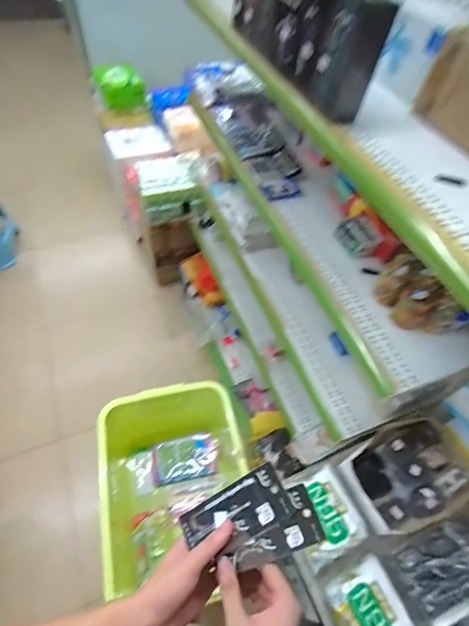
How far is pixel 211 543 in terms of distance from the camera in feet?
1.377

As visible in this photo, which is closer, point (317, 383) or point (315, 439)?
point (317, 383)

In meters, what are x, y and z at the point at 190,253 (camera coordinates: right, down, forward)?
(-0.235, -0.321, 1.940)

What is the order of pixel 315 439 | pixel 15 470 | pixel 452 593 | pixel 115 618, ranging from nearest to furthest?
pixel 115 618 < pixel 452 593 < pixel 315 439 < pixel 15 470

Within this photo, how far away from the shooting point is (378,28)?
55.5 cm

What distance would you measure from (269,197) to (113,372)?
1.640 meters

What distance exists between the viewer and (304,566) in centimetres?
73.9

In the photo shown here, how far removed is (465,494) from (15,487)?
161.6 cm

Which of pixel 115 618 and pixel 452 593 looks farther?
pixel 452 593

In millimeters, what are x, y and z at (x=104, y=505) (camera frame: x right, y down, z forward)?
(-322, 476, 890)

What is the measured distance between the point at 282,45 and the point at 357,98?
0.222m

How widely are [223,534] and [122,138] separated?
2.608 metres

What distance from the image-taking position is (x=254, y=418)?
152.5 centimetres

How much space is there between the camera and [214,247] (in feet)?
5.687

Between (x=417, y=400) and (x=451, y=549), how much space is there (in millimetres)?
344

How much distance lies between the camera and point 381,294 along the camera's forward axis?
769 millimetres

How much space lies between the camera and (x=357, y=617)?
0.642 m

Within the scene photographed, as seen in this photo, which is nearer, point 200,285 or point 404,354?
point 404,354

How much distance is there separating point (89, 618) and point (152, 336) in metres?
1.916

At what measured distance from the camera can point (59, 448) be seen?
1616 millimetres

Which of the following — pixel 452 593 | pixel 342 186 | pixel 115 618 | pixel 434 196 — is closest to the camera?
pixel 115 618

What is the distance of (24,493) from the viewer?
1.503 m

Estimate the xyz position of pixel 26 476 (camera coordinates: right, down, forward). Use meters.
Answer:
(-0.881, 0.693, 1.528)
